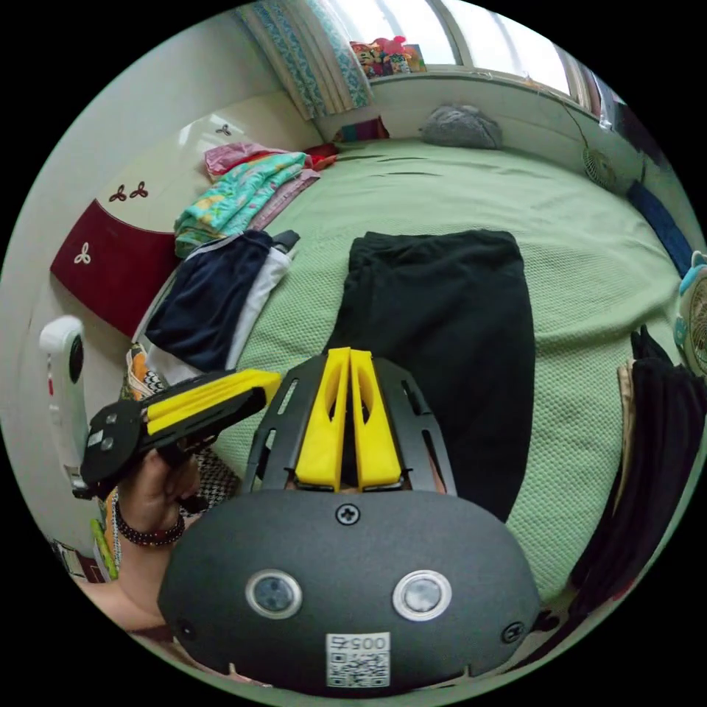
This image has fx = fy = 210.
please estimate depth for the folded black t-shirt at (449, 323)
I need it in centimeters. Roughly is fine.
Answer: ~23 centimeters.
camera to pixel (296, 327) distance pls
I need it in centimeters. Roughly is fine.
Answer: ~31 centimeters.
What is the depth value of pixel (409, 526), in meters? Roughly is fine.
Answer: ~0.04 meters.
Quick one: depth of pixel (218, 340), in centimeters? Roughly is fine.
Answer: ~32 centimeters.
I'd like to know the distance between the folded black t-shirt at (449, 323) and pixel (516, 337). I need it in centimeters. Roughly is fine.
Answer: ~8 centimeters.
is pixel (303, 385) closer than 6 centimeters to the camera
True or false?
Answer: False.
